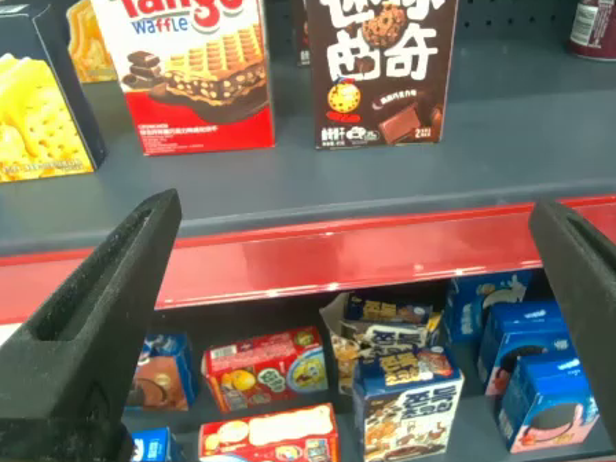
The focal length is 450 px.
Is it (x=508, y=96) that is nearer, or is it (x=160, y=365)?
(x=508, y=96)

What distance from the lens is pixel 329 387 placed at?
1.906ft

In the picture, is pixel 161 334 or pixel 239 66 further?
pixel 161 334

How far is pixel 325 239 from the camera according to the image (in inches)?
10.33

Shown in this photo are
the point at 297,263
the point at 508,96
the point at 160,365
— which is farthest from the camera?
the point at 160,365

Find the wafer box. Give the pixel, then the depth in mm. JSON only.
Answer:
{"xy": [189, 65], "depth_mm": 295}

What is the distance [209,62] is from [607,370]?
277 mm

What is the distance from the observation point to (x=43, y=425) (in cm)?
6.4

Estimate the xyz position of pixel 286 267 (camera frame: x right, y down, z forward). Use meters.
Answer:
(-0.013, 0.022, 0.268)

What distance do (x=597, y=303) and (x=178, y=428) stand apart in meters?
0.58

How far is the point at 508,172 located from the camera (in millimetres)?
290

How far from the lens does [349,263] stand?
0.882 ft

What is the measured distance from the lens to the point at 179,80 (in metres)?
0.30

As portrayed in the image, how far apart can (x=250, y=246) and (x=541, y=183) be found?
0.18m

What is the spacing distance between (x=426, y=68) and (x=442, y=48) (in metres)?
0.01

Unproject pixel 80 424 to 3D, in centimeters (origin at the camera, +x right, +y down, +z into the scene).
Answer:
(-3.5, 3.0, 7.0)

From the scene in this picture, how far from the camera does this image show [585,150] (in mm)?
307

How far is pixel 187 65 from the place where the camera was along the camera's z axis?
295 millimetres
